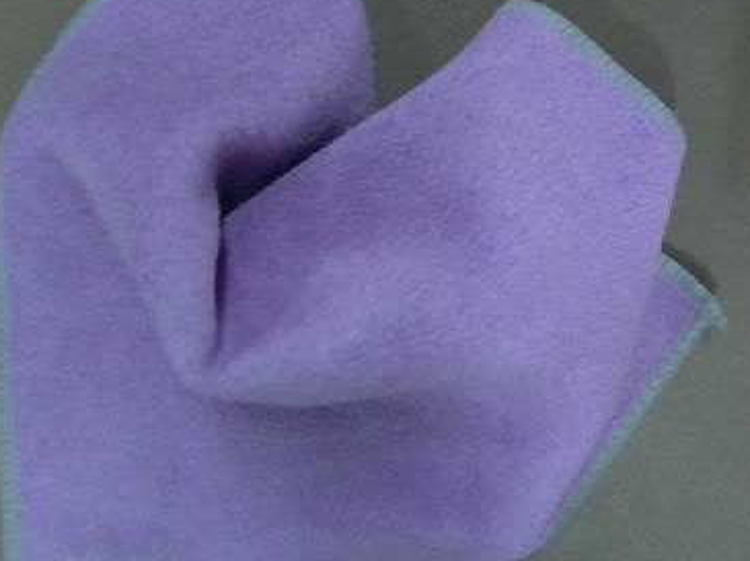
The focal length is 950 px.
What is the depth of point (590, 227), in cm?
22.3
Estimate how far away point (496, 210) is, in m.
0.214
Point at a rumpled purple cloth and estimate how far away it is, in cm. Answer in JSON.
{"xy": [327, 311], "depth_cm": 20.3}
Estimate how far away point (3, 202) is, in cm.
25.2
